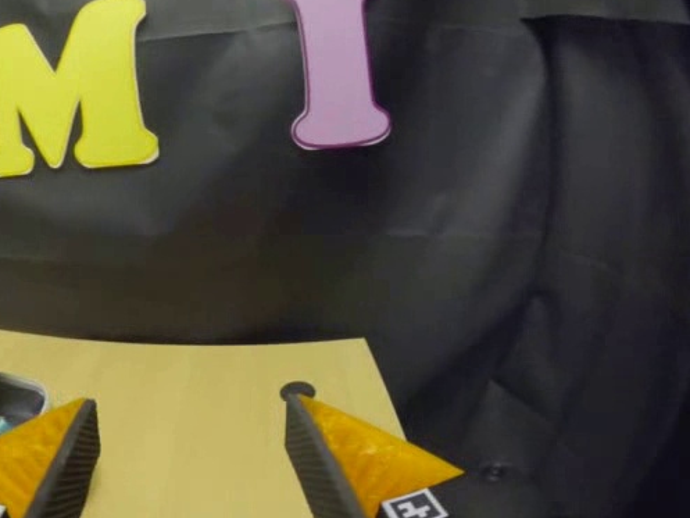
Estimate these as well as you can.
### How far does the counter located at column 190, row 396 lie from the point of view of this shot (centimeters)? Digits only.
62.4

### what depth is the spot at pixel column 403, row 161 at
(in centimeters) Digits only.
70.7

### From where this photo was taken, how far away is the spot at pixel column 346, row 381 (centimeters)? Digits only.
69.5

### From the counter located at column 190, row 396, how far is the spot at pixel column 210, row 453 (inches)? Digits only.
5.6

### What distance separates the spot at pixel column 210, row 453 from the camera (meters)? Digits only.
0.510

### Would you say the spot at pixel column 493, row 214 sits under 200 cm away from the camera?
Yep.

